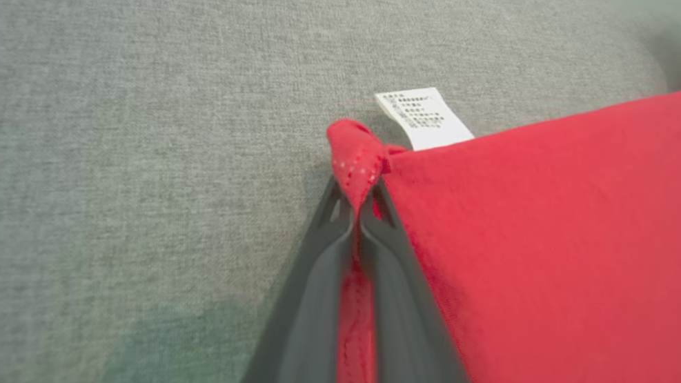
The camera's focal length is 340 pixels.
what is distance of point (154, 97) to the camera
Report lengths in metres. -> Its depth is about 0.114 metres.
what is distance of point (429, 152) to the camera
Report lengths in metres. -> Its depth is about 0.131 metres.
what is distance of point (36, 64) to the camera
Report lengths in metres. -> Its depth is about 0.107 metres.
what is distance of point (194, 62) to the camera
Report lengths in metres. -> Its depth is about 0.122 metres.
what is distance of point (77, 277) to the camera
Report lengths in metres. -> Its depth is about 0.093 metres.
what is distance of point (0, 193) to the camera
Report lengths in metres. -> Its depth is about 0.094 metres.
